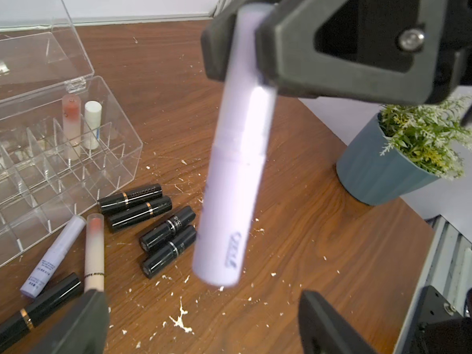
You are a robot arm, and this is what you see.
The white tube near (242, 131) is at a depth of 0.080 m.
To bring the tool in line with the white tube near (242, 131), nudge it right.
